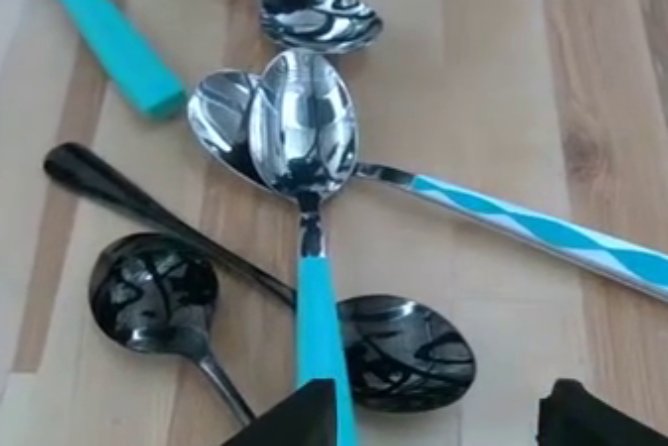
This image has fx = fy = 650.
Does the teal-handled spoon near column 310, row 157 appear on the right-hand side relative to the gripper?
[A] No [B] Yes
A
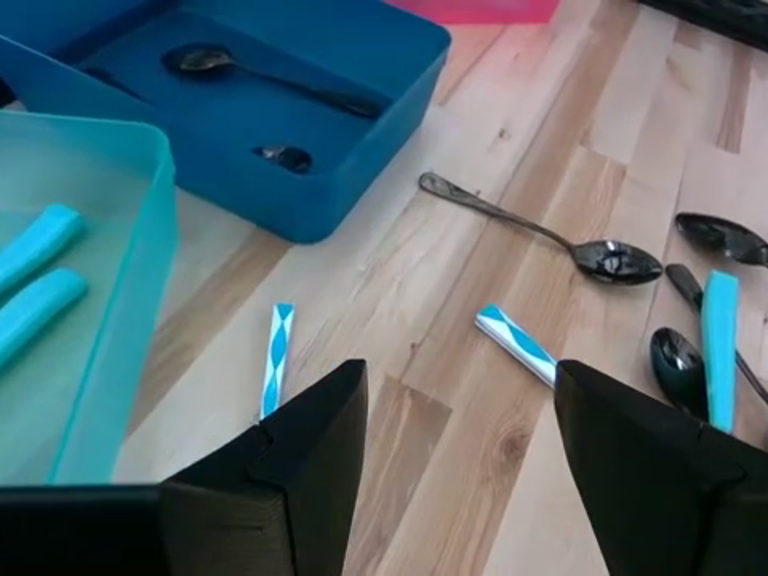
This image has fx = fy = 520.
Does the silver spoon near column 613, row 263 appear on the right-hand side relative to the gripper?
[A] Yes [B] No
A
